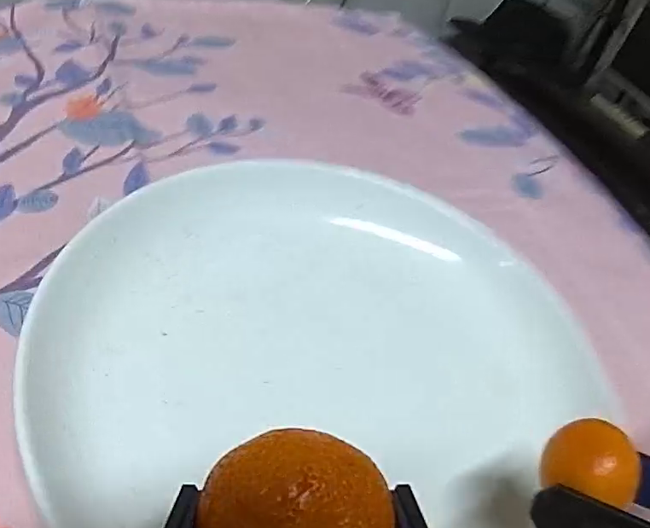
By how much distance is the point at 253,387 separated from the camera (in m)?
0.21

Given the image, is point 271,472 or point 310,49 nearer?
point 271,472

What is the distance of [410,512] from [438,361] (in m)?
0.15

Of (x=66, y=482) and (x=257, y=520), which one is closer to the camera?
(x=257, y=520)

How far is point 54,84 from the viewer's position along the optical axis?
336 millimetres

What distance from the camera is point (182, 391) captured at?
0.641ft

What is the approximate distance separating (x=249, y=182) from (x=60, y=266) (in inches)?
4.38

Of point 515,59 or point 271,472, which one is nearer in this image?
point 271,472

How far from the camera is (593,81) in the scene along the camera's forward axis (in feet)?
4.44

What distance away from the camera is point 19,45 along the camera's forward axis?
0.37 meters

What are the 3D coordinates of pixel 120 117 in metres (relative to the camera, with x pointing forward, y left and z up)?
(0.324, 0.132, 0.103)

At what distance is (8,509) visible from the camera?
14.3 cm

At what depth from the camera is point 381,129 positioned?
411 millimetres

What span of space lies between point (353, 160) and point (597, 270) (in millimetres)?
191

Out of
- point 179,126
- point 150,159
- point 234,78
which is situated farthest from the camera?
point 234,78

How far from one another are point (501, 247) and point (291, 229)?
0.378ft

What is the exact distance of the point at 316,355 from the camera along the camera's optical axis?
0.749ft

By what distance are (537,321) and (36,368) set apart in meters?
0.24

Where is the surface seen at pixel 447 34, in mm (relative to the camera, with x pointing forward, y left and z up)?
(1243, -314, 603)

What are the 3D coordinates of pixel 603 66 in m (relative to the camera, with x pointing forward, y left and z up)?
(1.306, -0.802, 0.614)

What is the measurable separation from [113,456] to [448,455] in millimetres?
137

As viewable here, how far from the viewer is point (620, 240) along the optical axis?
39.0 centimetres

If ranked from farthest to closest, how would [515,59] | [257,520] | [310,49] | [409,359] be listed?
[515,59] > [310,49] > [409,359] > [257,520]
